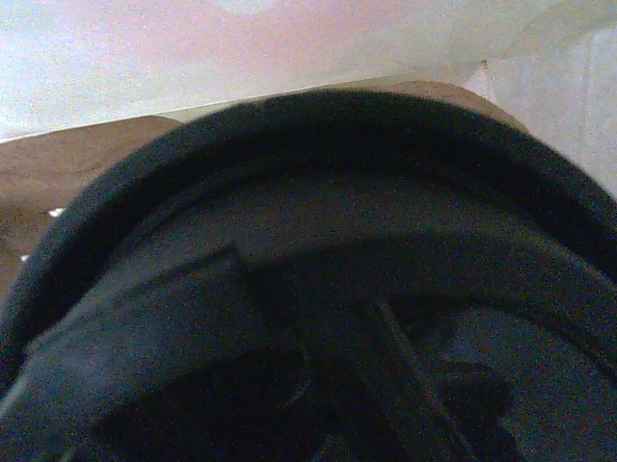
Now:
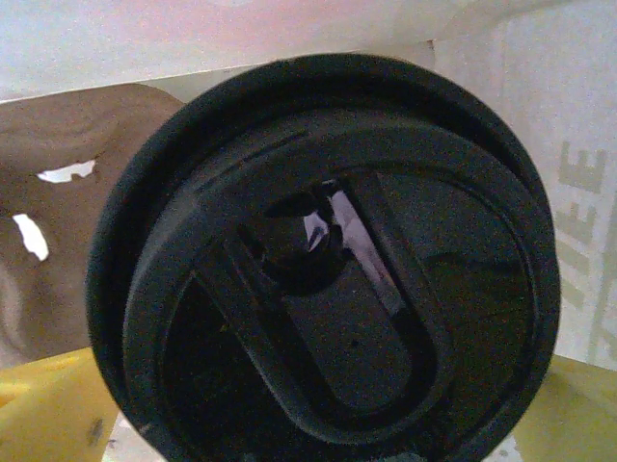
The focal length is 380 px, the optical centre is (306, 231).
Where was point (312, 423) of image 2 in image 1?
out of view
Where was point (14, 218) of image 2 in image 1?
out of view
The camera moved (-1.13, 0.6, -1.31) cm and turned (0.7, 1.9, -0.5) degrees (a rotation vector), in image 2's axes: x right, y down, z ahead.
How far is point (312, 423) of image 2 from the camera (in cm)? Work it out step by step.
In image 1: out of view, so can't triangulate
Estimated depth ~ 7.2 cm
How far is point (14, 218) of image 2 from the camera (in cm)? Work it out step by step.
In image 1: out of view, so can't triangulate
Estimated depth ~ 15.3 cm
